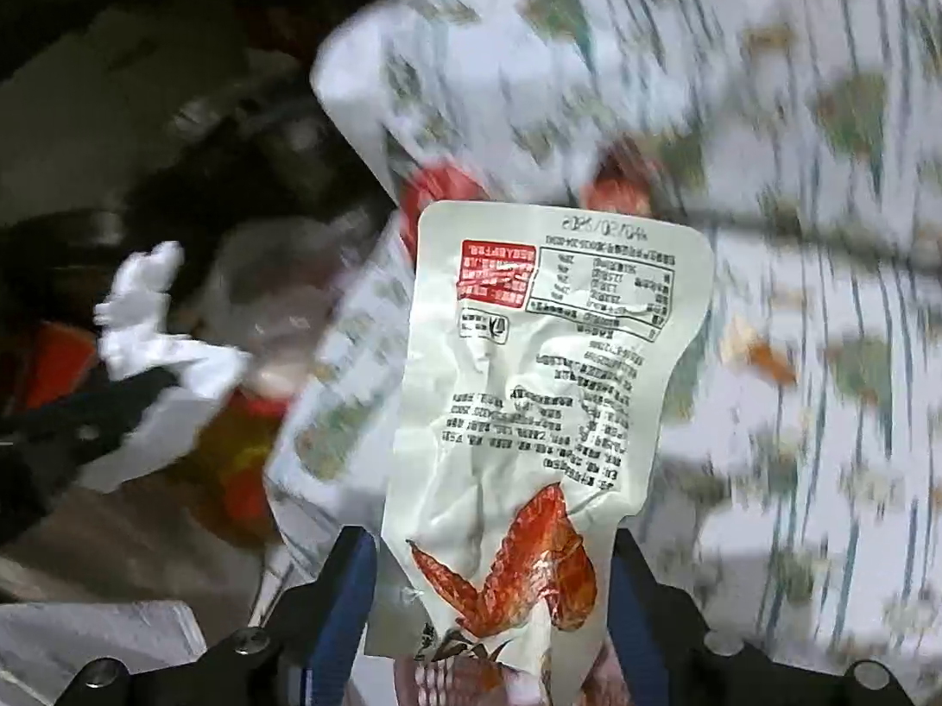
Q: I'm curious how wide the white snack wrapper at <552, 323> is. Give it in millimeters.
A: 64 mm
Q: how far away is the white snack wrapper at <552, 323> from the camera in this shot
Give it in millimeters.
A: 128 mm
